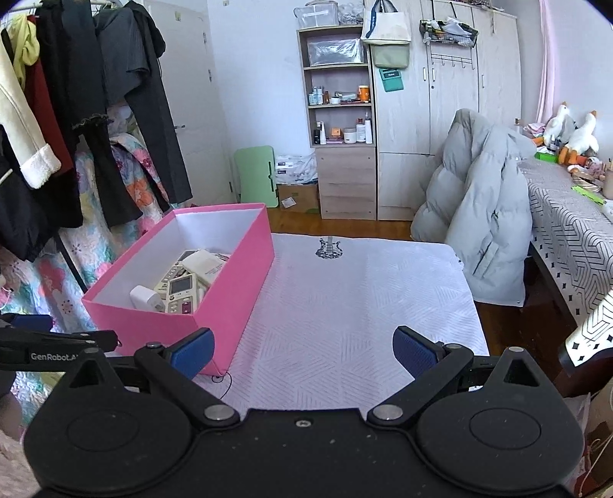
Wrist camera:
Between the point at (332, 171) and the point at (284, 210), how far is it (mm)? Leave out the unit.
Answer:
615
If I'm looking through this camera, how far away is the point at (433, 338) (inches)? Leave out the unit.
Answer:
13.2
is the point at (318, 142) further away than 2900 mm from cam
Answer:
no
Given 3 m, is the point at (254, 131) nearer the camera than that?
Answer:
yes
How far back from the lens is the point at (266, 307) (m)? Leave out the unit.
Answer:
0.418
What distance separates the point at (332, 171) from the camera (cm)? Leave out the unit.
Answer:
200.7
